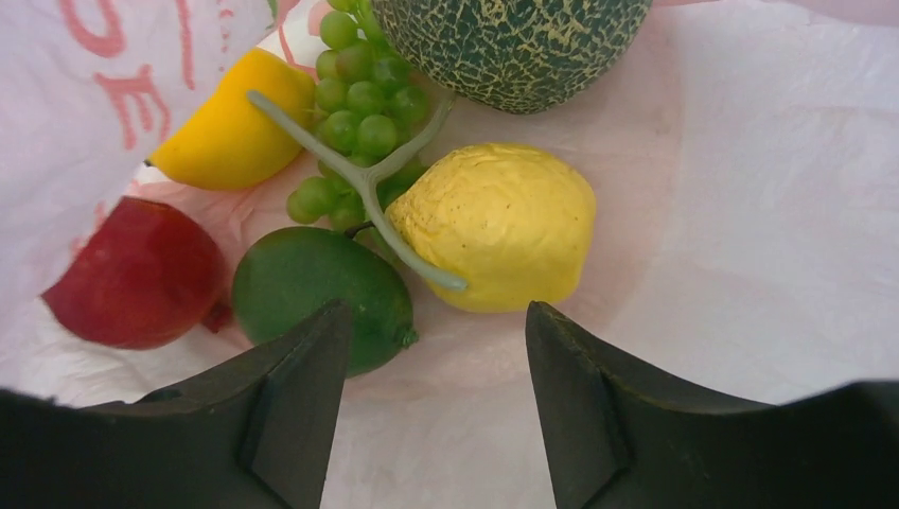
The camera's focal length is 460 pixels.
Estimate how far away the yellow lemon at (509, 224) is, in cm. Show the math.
Real size: about 6.6 cm
Opposite edges: (439, 267), (584, 179)
Size in pixels = sqrt((584 - 439)^2 + (267 - 179)^2) = 170 px
Distance = focal length * real size / size in pixels = 460 * 6.6 / 170 = 17.9 cm
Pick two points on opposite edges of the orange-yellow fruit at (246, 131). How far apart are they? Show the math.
Real size: about 7.9 cm
Opposite edges: (196, 187), (302, 70)
Size in pixels = sqrt((302 - 196)^2 + (187 - 70)^2) = 158 px
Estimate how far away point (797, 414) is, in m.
0.04
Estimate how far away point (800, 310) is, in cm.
19.8
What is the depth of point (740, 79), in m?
0.22
